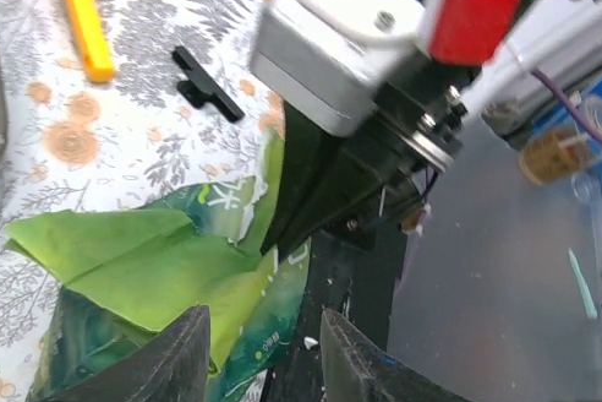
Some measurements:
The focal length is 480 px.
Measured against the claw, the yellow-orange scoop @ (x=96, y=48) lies left.
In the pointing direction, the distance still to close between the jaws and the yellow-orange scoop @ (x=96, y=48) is 35.3 cm.
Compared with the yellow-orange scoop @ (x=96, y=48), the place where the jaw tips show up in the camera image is lower.
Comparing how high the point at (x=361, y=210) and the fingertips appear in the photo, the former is higher.
